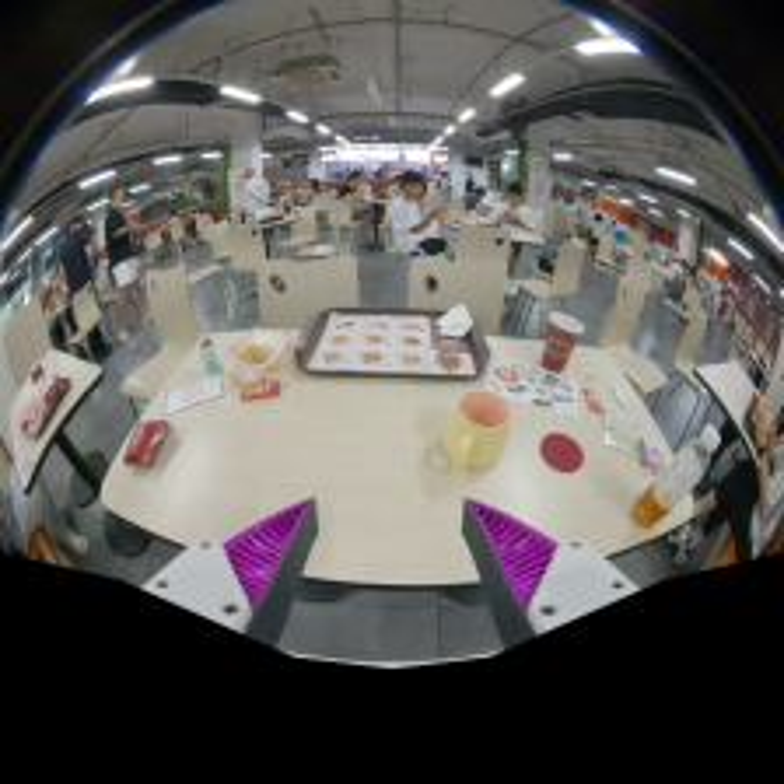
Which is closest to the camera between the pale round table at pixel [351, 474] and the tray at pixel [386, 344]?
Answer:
pale round table
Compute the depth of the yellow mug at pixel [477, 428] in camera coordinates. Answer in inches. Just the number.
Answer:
16.4
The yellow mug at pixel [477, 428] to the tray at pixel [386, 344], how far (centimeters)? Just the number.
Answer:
37.9
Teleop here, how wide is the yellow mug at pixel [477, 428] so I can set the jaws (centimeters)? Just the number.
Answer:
9.5
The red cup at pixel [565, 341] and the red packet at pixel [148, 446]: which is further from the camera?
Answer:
red cup
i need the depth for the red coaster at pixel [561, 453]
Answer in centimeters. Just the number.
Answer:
48.8
